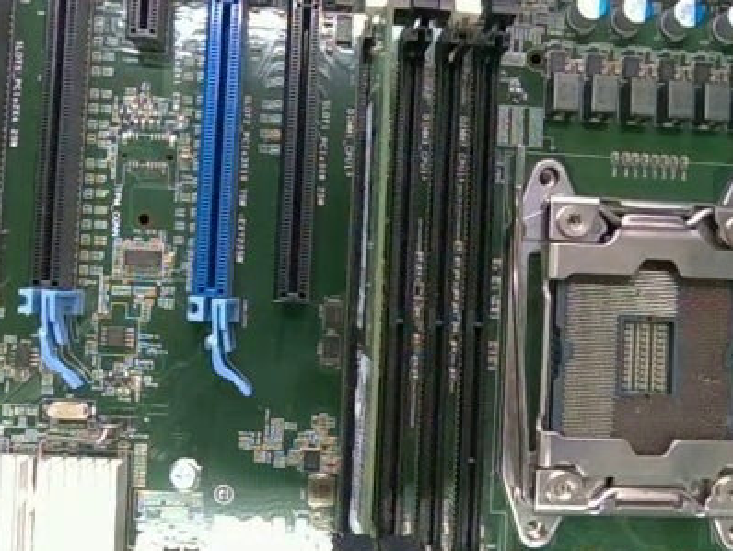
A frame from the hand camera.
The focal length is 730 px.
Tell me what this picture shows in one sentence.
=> It shows a green computer motherboard seen from above, with expansion slots on the left, upright memory slots in the middle and an empty CPU socket in a metal frame on the right.
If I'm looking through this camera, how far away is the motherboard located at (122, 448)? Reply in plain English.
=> Close to 0.187 m.
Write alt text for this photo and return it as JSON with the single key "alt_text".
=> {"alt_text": "Close-up from above of a green circuit board with black and blue expansion slots, a row of long memory slots and a metal-framed processor socket."}
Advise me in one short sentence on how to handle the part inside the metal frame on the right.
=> Avoid touching the socket's exposed contacts, since they are delicate and easily bent.
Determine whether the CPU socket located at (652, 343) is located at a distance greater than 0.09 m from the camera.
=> yes
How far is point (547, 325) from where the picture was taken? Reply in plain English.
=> Looks like 0.194 m.
